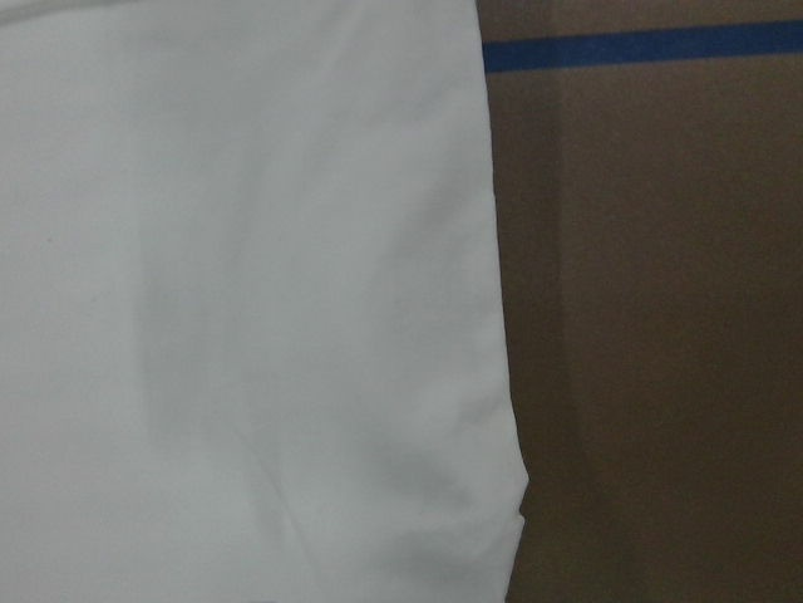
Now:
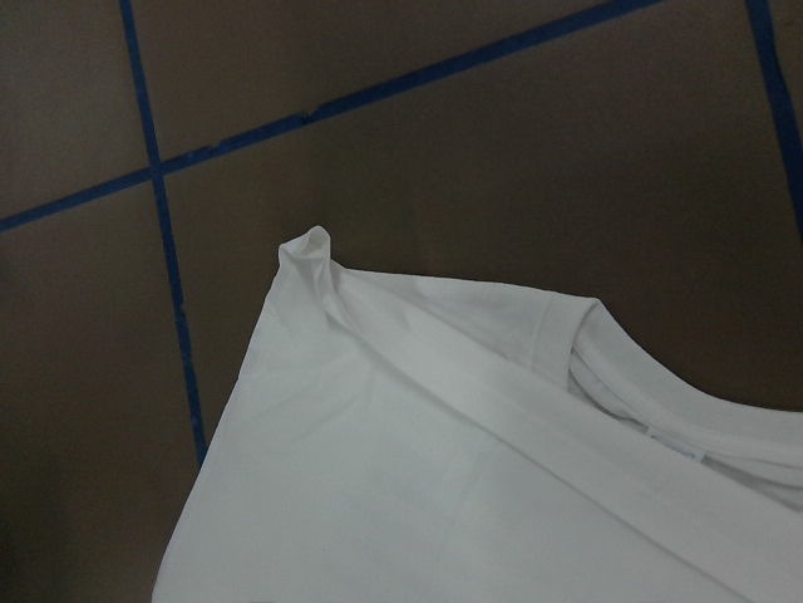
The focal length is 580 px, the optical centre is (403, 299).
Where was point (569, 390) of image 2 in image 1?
out of view
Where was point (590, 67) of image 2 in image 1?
[733, 123]
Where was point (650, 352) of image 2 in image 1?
out of view
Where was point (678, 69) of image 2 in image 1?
out of view
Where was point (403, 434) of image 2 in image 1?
out of view
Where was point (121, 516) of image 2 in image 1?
out of view
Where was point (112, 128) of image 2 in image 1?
out of view
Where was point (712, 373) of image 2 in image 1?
out of view
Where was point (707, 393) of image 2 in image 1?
out of view
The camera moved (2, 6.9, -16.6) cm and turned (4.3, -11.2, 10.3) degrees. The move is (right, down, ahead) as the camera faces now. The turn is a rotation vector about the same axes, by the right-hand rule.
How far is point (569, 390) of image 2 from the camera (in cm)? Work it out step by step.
Same point in image 1: out of view, so can't triangulate
Estimated depth ≈ 33.2 cm
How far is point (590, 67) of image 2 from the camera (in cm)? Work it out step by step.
Same point in image 1: (733, 123)
Lens distortion: small
With the camera's turn undone = (733, 123) rotated by (-4.3, 11.2, -10.3) degrees = (852, 76)
Disparity in x = 852 - 590 = 262 px
Pixels from centre = 852 - 403 = 449 px
Depth = (focal length · move right - pixels from centre · move ahead) / disparity = (580 · 2 - 449 · (-16.6)) / 262 = (1160 - (-7453.4)) / 262 = 8613.4 / 262 = 32.9 cm
